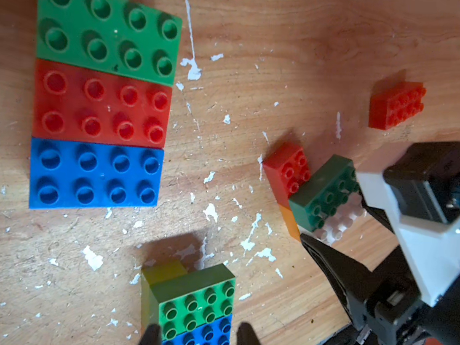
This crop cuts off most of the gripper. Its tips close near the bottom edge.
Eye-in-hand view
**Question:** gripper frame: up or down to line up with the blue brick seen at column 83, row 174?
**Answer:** up

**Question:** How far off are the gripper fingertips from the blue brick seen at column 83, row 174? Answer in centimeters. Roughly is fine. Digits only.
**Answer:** 9

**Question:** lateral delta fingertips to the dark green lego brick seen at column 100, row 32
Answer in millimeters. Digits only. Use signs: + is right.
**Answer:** -44

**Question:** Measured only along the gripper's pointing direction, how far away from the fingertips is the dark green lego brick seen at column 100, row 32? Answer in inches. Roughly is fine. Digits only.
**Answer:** 3

